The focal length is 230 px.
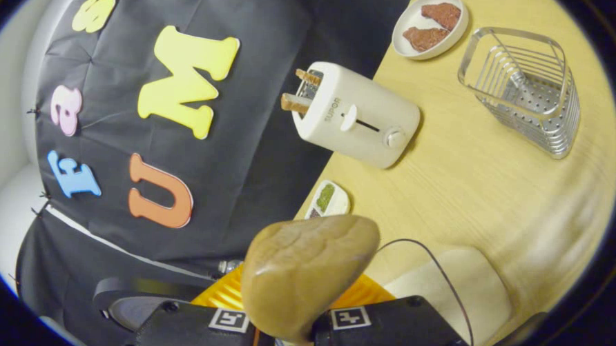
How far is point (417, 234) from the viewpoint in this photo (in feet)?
0.864

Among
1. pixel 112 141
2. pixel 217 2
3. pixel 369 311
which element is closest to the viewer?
pixel 369 311

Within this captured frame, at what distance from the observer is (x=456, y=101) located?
0.249m

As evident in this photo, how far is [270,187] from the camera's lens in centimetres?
72.8

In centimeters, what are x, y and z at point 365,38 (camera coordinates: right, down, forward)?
(17.5, -42.6, 50.6)

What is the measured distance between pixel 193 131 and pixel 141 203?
432 millimetres

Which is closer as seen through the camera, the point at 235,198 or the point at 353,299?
the point at 353,299

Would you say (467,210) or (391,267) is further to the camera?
(391,267)

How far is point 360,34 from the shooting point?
19.68 inches

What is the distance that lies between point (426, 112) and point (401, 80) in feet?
0.414

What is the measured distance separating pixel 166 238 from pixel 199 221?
0.231 metres

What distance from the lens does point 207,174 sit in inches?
27.36

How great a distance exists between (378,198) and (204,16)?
717 mm

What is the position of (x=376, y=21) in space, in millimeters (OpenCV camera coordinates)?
(211, -487, 475)

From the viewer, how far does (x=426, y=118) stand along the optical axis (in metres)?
0.306

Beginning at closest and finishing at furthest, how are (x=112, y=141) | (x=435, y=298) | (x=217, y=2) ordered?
1. (x=435, y=298)
2. (x=217, y=2)
3. (x=112, y=141)

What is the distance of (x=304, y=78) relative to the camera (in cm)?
32.4

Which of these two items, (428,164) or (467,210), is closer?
(467,210)

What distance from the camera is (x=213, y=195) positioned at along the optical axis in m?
0.730

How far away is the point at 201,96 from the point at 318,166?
1.455ft

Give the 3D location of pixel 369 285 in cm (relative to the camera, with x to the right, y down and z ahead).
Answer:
(3.1, 6.3, 9.4)

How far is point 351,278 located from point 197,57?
71.2 centimetres

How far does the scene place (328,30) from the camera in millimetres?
492
